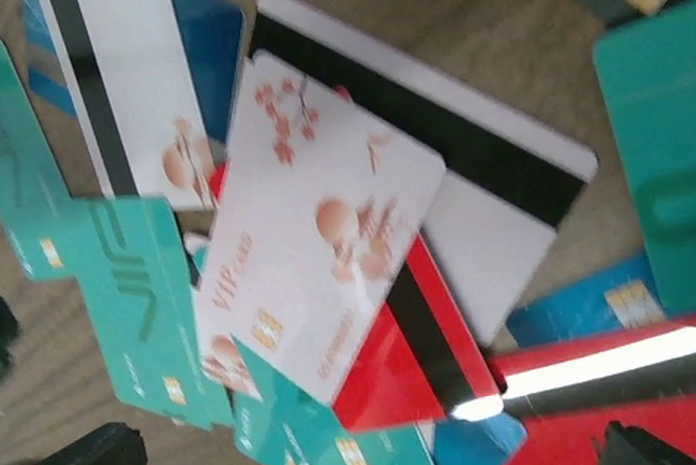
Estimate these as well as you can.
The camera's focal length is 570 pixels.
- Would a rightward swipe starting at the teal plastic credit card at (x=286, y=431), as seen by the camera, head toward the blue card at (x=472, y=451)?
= yes
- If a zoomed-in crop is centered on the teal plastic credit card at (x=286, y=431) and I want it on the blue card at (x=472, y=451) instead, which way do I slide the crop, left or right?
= right
